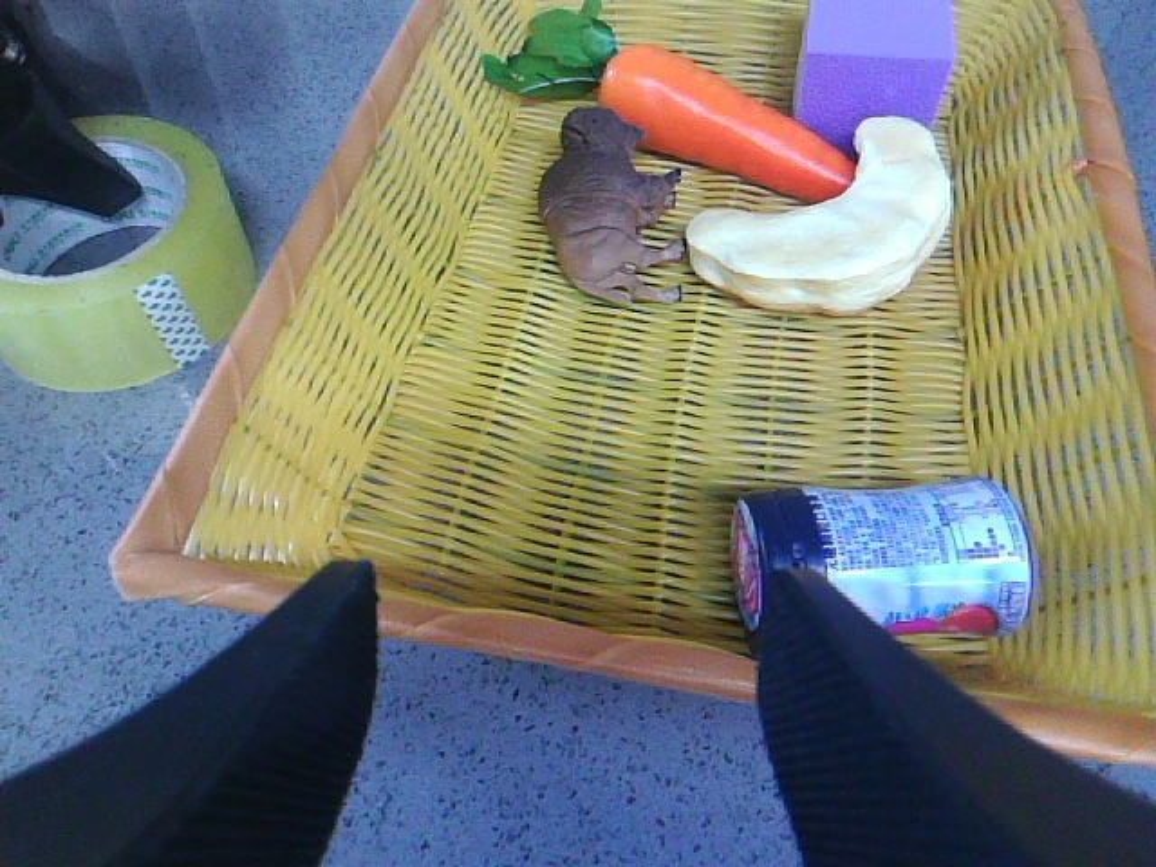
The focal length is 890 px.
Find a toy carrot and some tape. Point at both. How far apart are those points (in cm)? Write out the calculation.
Toy carrot: pixel (696, 118), depth ≈ 39.3 cm
Tape: pixel (114, 302), depth ≈ 32.8 cm
Gap across the image ≈ 23.9 cm
Depth gap = 39.3 - 32.8 = 6.5 cm
Straight-line distance = √(gap across the image² + depth gap²) = √(23.9² + 6.5²) = 24.8 cm
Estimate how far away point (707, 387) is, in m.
0.343
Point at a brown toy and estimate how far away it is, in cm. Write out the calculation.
Position in the image: (596, 203)
Opposite edges: (538, 207), (672, 202)
Span in the image = √((672 - 538)² + (207 - 202)²) = 134 px
True span ≈ 5.8 cm
Depth = focal length × true span / span in the image = 890 × 5.8 / 134 = 38.5 cm
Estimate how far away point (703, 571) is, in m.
0.298
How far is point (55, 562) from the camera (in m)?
0.310
